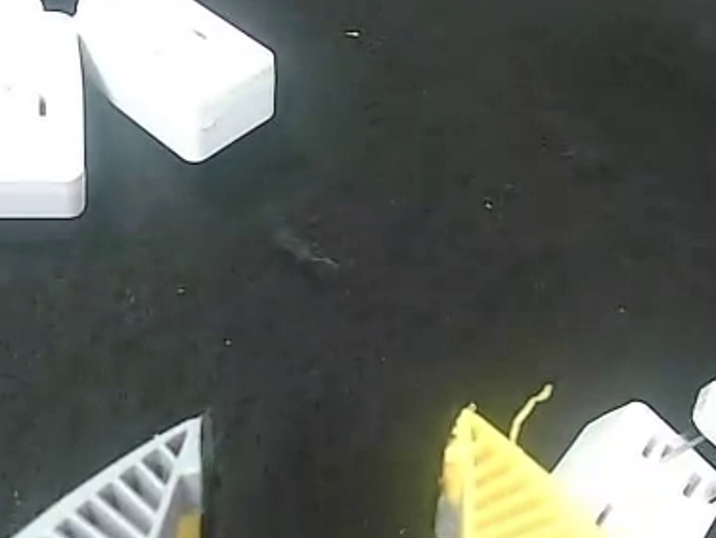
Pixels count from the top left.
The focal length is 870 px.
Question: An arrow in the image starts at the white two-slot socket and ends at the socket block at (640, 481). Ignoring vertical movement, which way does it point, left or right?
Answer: Right

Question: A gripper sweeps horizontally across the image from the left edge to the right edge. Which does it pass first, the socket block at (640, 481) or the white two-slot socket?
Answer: The white two-slot socket

